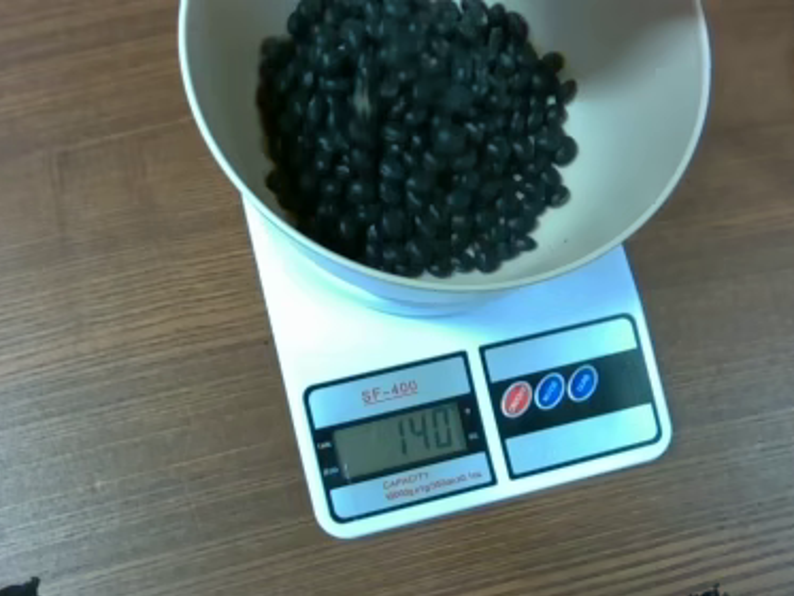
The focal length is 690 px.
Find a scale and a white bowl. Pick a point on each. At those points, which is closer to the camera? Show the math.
Scale: pixel (471, 407), depth ≈ 28.0 cm
White bowl: pixel (631, 43), depth ≈ 25.2 cm
Comparison: 25.2 < 28.0
Answer: white bowl
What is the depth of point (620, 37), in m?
0.255
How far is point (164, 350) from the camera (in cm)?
29.5
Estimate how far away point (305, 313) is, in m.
0.278
